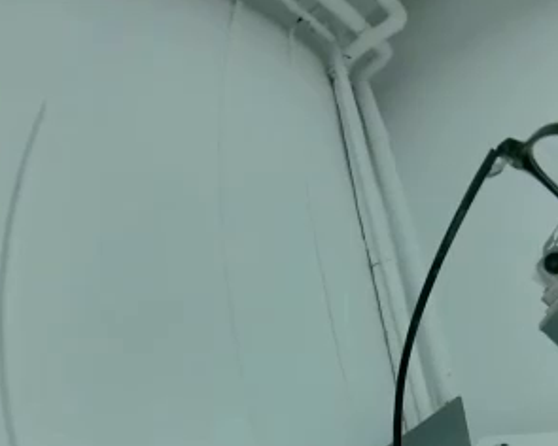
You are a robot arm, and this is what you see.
nearest to cam (the spot at pixel (356,123)|the spot at pixel (456,293)) = spot at pixel (456,293)
camera range gap the spot at pixel (435,144) over the spot at pixel (190,201) (cm) = 47.8
the spot at pixel (540,420) depth value (cm) = 53.7
the spot at pixel (305,257) ↔ the spot at pixel (356,123) distance (cm) = 77.8
the spot at pixel (511,422) depth from viewpoint (cm) = 60.8
distance the spot at pixel (511,422) to the spot at pixel (435,144) (cm) = 125.1
